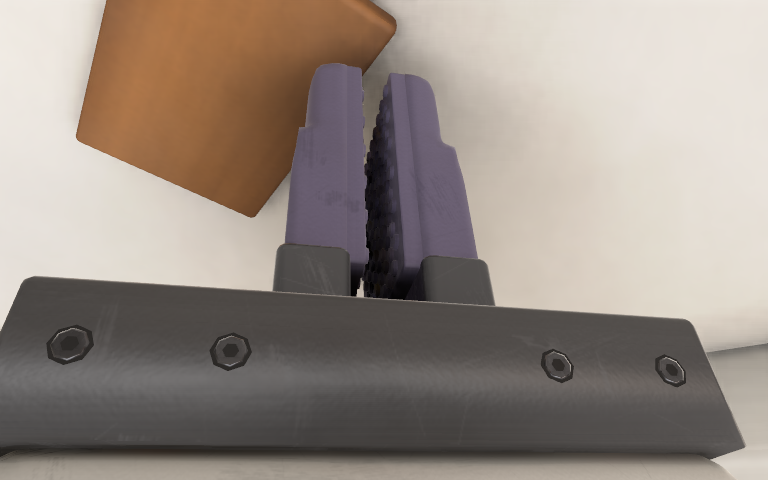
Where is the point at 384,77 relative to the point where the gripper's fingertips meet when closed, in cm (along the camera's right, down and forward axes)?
(0.6, -1.6, 0.8)

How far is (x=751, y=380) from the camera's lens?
0.224 metres

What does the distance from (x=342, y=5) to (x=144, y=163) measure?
86mm

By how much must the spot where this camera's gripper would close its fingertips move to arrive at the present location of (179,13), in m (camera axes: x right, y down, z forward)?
(-0.043, -0.026, -0.008)

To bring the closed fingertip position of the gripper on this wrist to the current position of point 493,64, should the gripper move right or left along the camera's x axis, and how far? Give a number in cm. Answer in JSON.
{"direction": "right", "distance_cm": 3.4}

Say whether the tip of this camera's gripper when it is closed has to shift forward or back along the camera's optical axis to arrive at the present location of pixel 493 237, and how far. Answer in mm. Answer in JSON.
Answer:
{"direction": "forward", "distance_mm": 57}

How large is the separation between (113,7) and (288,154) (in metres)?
0.056

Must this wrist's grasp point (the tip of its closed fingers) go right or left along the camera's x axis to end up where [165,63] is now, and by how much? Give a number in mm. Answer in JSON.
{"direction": "left", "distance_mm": 51}

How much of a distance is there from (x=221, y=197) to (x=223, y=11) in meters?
0.068

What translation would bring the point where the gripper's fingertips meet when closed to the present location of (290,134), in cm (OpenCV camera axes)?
(-2.1, -0.3, 1.9)

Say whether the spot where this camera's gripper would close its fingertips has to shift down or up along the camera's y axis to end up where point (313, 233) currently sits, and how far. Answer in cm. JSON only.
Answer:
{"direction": "down", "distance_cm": 2.6}

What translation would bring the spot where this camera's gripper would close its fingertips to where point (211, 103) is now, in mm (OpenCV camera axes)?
(-42, -10, 12)

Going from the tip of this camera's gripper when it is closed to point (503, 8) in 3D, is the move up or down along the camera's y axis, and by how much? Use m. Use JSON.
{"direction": "up", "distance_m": 0.027}

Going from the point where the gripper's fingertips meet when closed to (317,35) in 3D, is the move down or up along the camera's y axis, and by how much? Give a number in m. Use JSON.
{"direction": "up", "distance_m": 0.021}

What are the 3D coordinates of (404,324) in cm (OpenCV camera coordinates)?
(0.3, 1.1, 6.9)

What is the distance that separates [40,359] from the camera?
0.057 meters

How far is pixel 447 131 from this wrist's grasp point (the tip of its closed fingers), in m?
0.032

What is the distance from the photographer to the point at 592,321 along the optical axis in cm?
7.6

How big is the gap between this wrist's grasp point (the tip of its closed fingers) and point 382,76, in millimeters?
19

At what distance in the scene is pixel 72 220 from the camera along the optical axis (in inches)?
7.89
